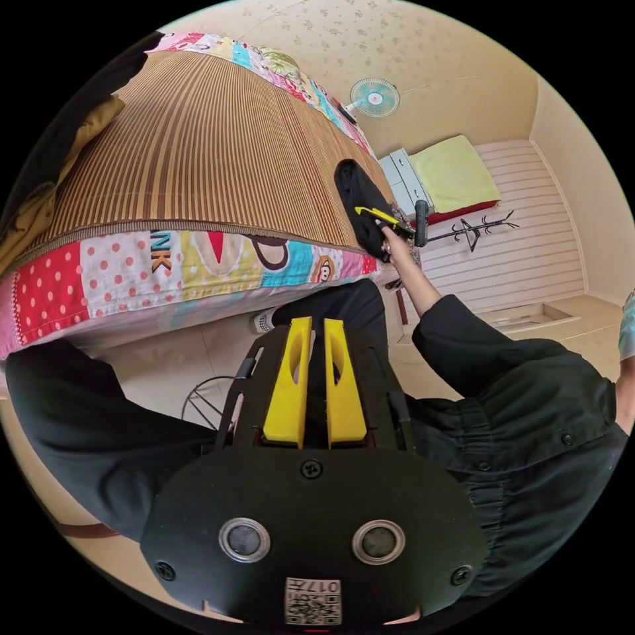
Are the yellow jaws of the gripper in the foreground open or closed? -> They are slightly open, with a narrow gap between them.
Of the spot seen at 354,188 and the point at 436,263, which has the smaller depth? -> The spot seen at 354,188.
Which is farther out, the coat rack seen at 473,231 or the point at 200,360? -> The coat rack seen at 473,231.
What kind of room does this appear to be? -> It appears to be a bedroom, with a large bed covered by a brown striped mat.
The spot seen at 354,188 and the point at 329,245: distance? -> 32.1 centimetres.
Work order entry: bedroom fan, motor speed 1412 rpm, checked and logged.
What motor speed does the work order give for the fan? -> 1412 rpm
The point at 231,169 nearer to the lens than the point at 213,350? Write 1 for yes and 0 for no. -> 1
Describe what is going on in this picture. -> A person in dark clothes is beside a bed, with a black gripper with yellow jaws in the foreground. Their hand is holding another device with yellow parts near a dark piece of cloth on the bed. A fan, a white drawer unit and a black rack stand further back in the room.
